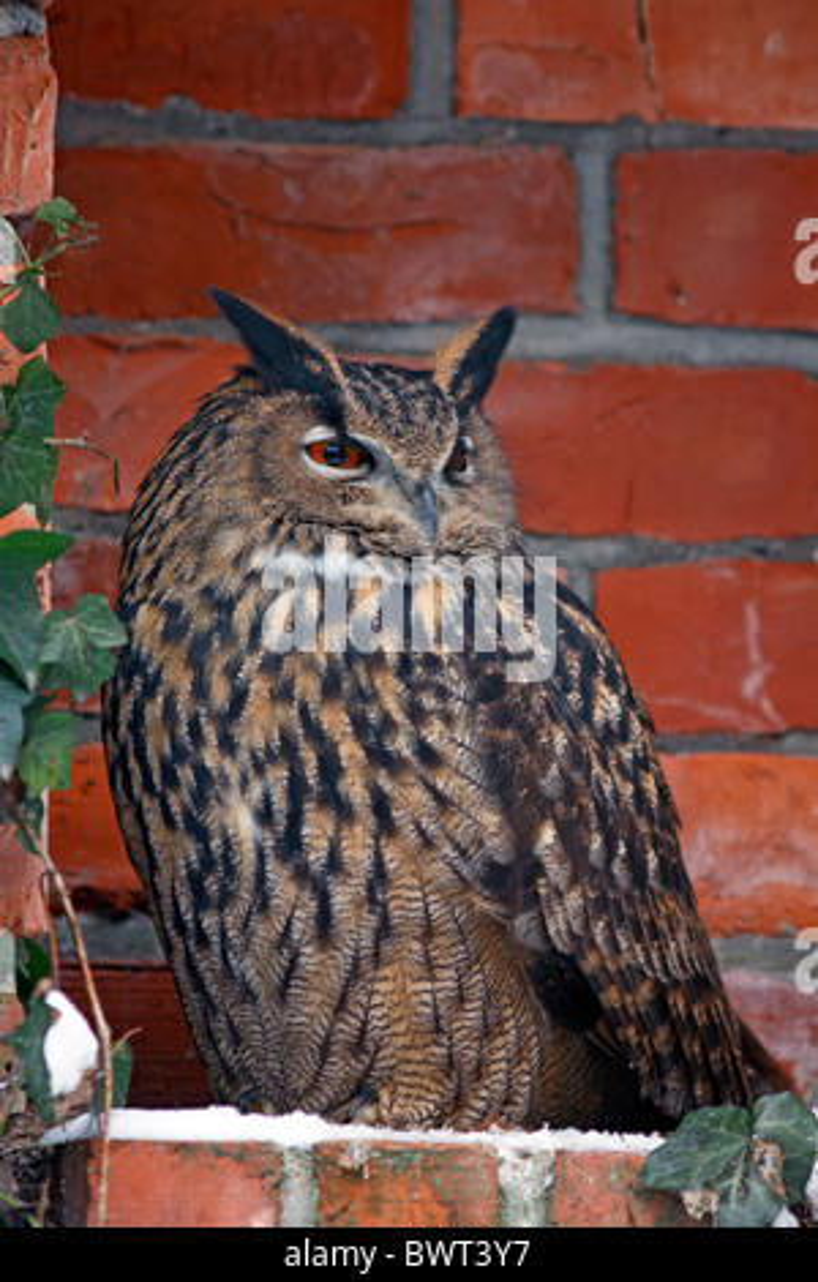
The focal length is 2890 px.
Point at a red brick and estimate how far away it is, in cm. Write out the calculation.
Position in the image: (323, 233)
Endpoints: (61, 189), (573, 233)
Size in pixels = sqrt((573 - 61)^2 + (233 - 189)^2) = 514 px
True size: about 29.5 cm
Depth = focal length * true size / size in pixels = 2890 * 29.5 / 514 = 165.9 cm
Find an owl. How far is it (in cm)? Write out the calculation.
Position in the image: (399, 773)
Endpoints: (219, 298), (538, 1125)
Size in pixels = sqrt((538 - 219)^2 + (1125 - 298)^2) = 886 px
True size: about 43.0 cm
Depth = focal length * true size / size in pixels = 2890 * 43.0 / 886 = 140.3 cm
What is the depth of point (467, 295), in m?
1.675
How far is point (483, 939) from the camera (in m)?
1.373
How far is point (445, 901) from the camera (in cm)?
135.5
